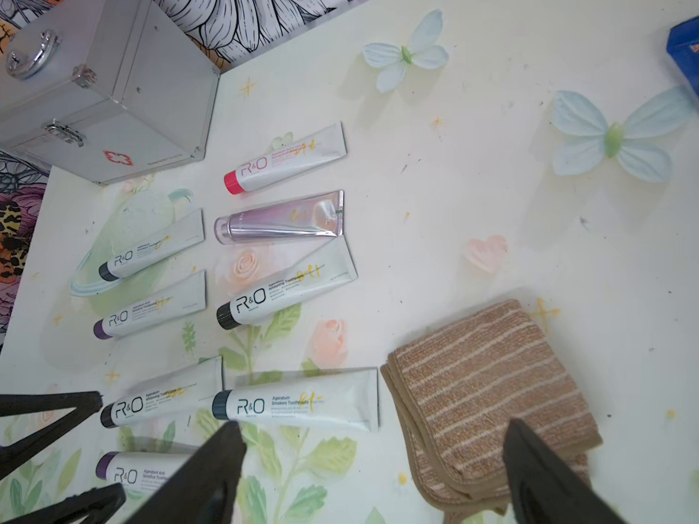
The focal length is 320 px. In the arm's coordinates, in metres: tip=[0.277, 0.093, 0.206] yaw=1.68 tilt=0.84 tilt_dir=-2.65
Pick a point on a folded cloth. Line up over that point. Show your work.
Folded cloth: pixel (482, 377)
Spot straight below the gripper: (463, 380)
Gap right in the image ~ 0.015 m
Gap up in the image ~ 0.003 m
Image right, in the arm's axes = (cos(yaw), sin(yaw)) = (cos(1.68), sin(1.68)) = (-0.109, 0.994)
Image up, in the arm's axes = (-sin(yaw), cos(yaw)) = (-0.994, -0.109)
Move = gap right * image right + gap up * image up = 0.015 * (-0.109, 0.994) + 0.003 * (-0.994, -0.109) = (-0.005, 0.015) m
Goal = tip + move = (0.277, 0.093) + (-0.005, 0.015) = (0.272, 0.108) m
Length of the move = sqrt((-0.005)**2 + 0.015**2) = 0.016 m
Lined up already (within 0.02 m)? 0.016 < 0.02, so yes
